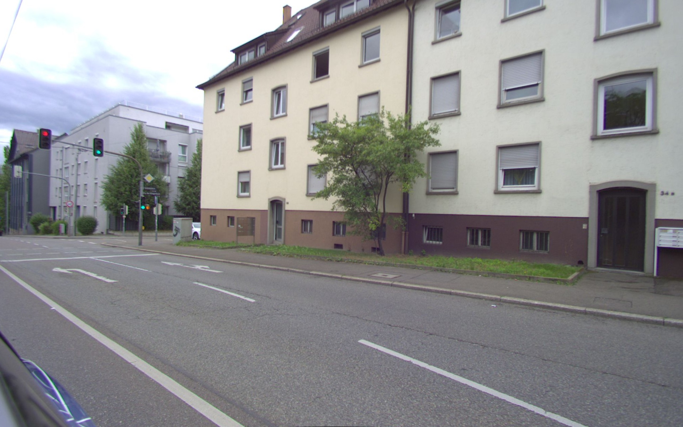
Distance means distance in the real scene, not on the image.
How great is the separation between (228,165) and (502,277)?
19092 millimetres

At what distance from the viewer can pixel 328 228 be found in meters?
17.7

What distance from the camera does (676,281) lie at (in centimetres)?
867

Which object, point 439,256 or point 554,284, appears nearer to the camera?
point 554,284

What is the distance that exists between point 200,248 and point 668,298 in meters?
19.0

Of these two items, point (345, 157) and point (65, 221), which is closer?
point (345, 157)

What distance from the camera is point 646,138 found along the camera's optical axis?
978 centimetres

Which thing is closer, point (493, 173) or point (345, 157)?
point (493, 173)

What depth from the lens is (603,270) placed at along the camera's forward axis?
33.7 ft

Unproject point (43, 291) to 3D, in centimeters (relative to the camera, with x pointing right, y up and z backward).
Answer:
(-635, -168, -770)

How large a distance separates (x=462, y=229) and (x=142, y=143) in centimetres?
3673

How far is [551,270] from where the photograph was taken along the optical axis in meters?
9.91

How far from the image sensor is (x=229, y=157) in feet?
77.6

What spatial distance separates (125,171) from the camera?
36552 mm

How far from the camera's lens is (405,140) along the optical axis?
12.6m

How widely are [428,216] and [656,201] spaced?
22.1 ft

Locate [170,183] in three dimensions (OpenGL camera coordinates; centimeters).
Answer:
(-2089, 359, -4466)

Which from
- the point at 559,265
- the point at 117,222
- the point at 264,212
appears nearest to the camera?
the point at 559,265

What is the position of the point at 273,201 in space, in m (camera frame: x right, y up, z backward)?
(-3.60, 0.62, -20.45)

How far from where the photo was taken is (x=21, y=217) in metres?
60.6

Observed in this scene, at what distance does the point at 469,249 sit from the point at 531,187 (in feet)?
9.59

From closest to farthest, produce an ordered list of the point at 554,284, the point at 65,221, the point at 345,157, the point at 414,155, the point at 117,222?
the point at 554,284, the point at 414,155, the point at 345,157, the point at 117,222, the point at 65,221

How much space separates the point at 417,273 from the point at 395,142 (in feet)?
15.1
